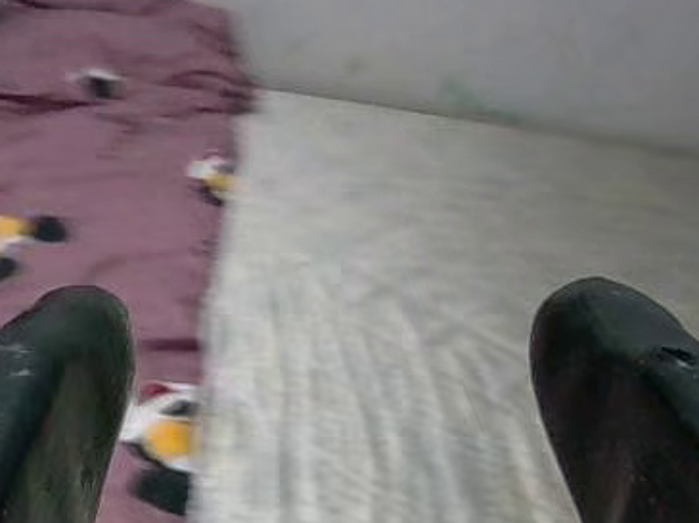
the surface at (x=634, y=366) to the surface at (x=328, y=387) dist: 64.3cm
direct distance the surface at (x=429, y=349)–the surface at (x=548, y=307): 70.4cm
front-most of the surface at (x=634, y=366), the surface at (x=328, y=387): the surface at (x=634, y=366)
further back: the surface at (x=548, y=307) or the surface at (x=113, y=83): the surface at (x=113, y=83)
the surface at (x=223, y=50) z distance from camera: 130.1cm
distance from camera to the surface at (x=338, y=320): 80.9cm
straight-line distance the surface at (x=113, y=83) to the surface at (x=223, y=50): 23.7cm
